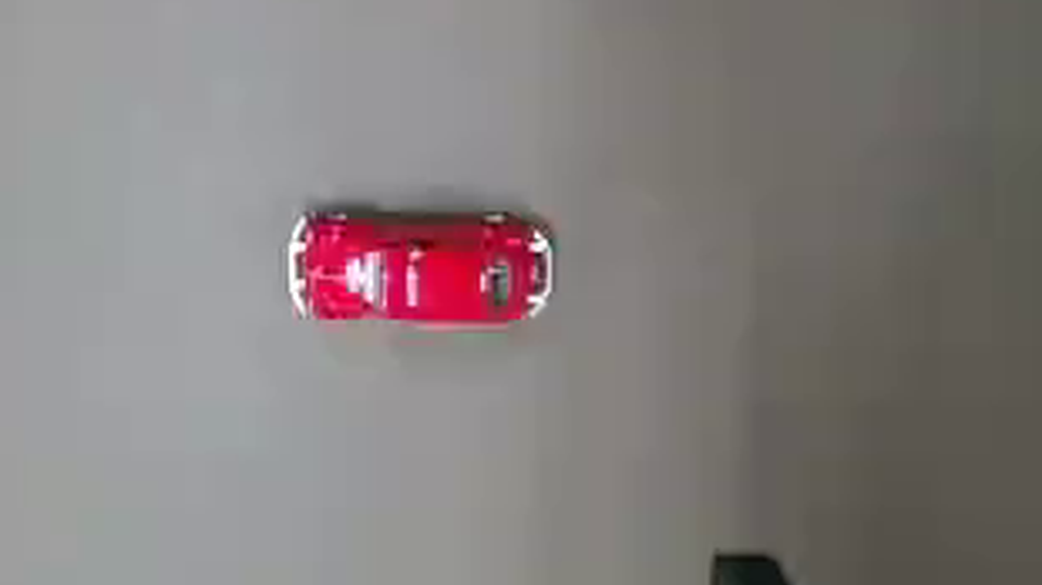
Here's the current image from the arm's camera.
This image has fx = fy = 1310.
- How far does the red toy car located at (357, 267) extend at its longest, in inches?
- 4.6 in
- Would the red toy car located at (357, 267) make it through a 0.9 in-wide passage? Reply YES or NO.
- NO
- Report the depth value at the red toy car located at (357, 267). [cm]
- 57.1 cm
